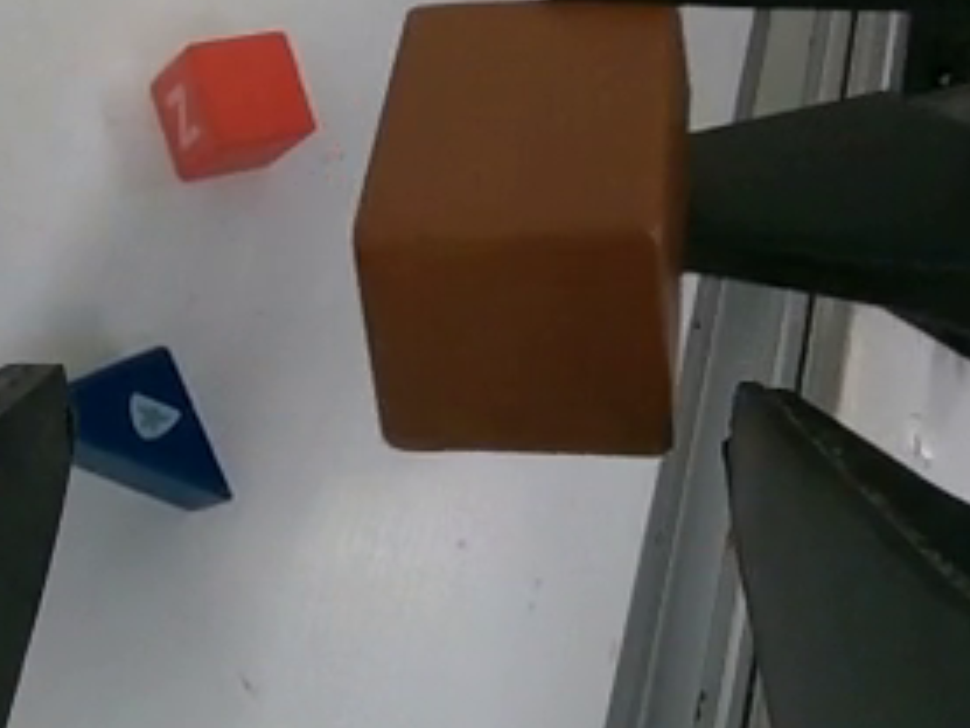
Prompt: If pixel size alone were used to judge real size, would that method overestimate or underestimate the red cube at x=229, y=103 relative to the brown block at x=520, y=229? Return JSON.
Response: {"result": "underestimate"}

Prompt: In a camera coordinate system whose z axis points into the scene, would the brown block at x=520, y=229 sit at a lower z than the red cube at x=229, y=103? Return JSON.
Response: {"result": "yes"}

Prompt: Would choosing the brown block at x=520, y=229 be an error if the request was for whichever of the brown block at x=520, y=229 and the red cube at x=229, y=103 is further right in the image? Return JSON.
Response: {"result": "no"}

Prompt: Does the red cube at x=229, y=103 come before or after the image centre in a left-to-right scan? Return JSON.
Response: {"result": "before"}

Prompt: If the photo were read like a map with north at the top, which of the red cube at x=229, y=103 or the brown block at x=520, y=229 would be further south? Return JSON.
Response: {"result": "the brown block"}

